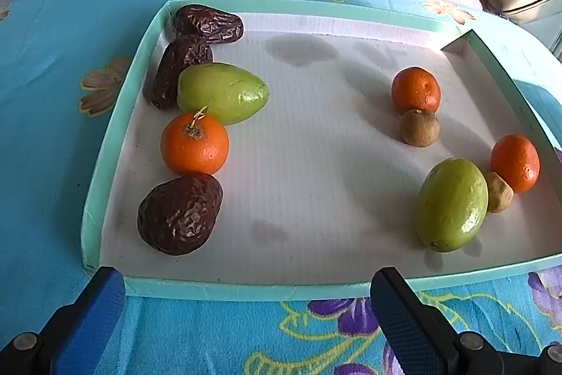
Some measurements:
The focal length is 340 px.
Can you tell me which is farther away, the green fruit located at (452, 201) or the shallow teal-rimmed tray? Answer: The farther one is the shallow teal-rimmed tray.
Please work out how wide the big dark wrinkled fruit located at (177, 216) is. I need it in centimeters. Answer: Somewhere near 3.4 centimeters.
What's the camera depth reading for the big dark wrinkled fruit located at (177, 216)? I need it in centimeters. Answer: Roughly 14.2 centimeters from the viewpoint.
